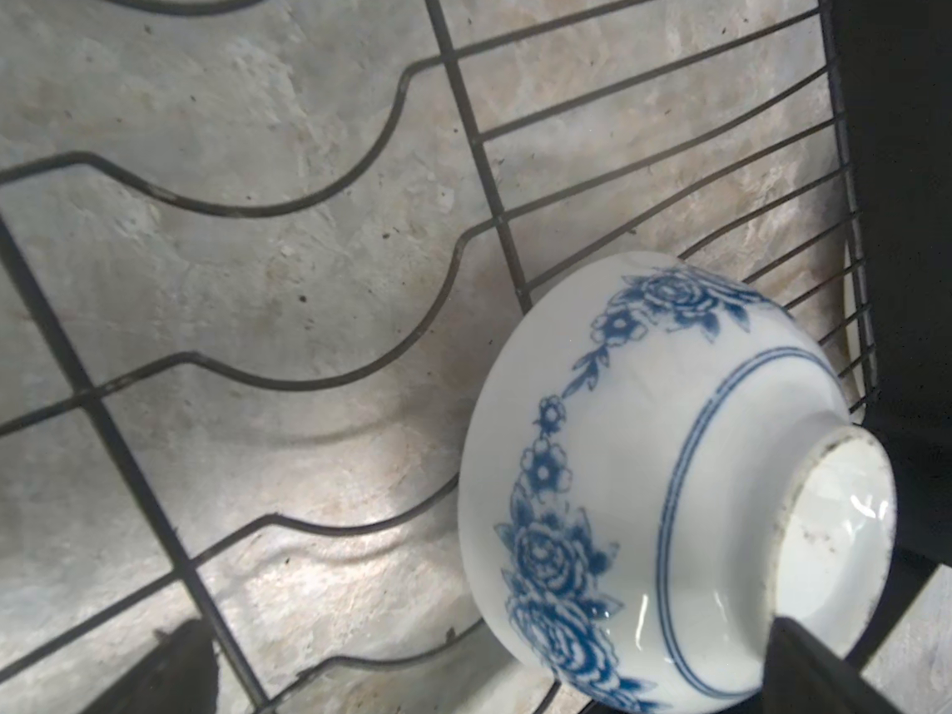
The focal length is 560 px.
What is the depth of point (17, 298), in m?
0.110
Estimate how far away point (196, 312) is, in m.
0.126
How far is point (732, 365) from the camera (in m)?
0.115
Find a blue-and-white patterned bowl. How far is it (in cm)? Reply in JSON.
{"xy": [655, 491], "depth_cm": 10.8}
